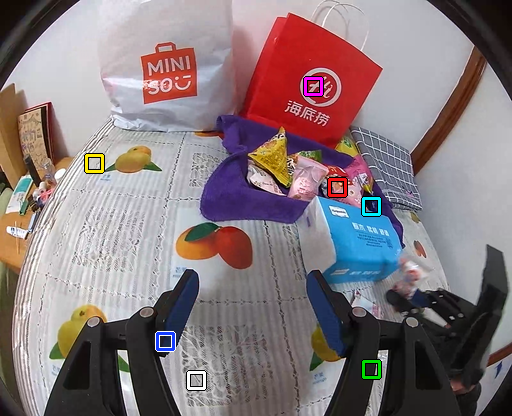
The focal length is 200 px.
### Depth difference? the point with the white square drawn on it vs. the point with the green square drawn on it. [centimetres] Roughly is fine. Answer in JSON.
{"estimate_cm": 8}

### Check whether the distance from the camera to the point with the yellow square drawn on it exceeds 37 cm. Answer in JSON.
{"estimate": false}

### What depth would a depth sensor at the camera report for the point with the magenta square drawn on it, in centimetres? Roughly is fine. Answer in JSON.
{"estimate_cm": 29}

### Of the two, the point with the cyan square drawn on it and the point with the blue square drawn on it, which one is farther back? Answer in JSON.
{"estimate": "point with the cyan square drawn on it"}

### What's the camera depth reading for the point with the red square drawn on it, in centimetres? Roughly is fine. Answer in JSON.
{"estimate_cm": 28}

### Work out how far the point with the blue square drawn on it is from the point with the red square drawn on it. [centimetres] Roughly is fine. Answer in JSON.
{"estimate_cm": 29}

